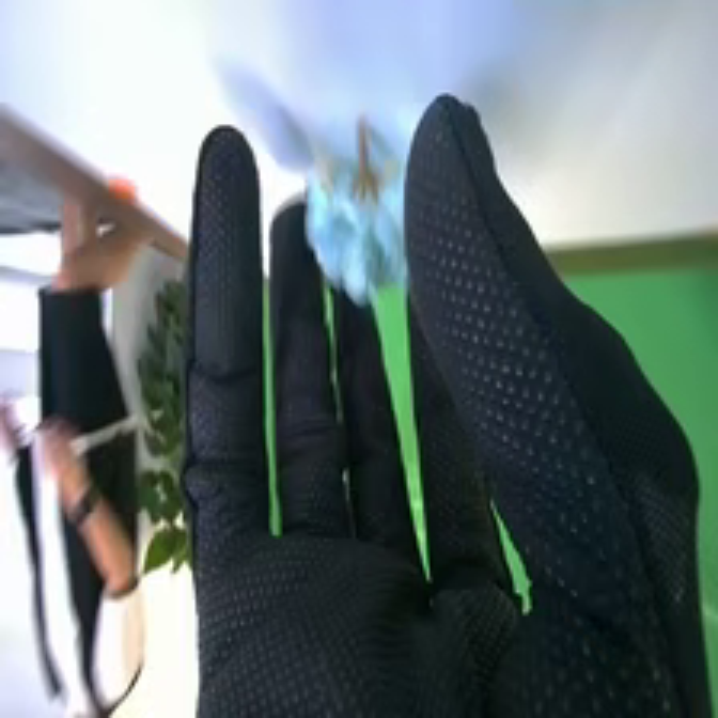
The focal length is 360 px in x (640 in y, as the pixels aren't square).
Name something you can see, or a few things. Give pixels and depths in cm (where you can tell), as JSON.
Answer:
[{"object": "pale blue flower", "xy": [357, 232]}, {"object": "leafy plant", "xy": [161, 418], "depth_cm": 250.1}]

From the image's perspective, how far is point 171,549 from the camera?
2.49 metres
